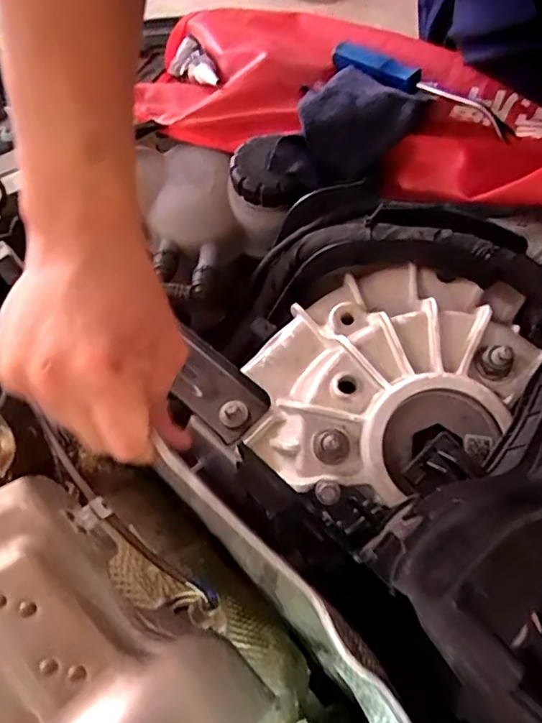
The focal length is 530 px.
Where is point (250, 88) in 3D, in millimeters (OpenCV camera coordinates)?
(-20, -261, 507)

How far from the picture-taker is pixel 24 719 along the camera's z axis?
0.227m

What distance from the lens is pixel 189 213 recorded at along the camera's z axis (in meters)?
0.459

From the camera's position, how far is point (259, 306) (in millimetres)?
459

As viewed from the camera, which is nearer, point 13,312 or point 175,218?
point 13,312

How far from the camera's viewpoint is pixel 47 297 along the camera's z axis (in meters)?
0.237

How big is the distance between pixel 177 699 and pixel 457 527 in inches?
6.07

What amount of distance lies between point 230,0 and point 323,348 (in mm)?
2668

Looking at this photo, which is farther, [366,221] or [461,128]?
[461,128]

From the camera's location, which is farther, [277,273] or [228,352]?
[228,352]

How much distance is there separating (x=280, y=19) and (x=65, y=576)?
0.591 m

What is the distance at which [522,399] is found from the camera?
11.61 inches

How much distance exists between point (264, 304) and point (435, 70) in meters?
0.283

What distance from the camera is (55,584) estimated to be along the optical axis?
0.278 m

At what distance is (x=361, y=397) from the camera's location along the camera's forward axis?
31.8cm

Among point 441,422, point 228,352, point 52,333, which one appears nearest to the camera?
point 52,333

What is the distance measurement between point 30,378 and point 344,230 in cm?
25.4

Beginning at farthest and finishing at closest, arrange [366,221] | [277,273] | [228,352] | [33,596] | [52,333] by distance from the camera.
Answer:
[228,352]
[277,273]
[366,221]
[33,596]
[52,333]

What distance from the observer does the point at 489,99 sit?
0.483m

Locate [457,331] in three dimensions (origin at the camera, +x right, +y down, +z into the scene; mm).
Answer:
(116, -19, 331)

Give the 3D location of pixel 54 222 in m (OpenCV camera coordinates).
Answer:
(-0.102, -0.065, 0.250)

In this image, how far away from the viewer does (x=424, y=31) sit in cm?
61.0

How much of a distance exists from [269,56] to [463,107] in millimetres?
197
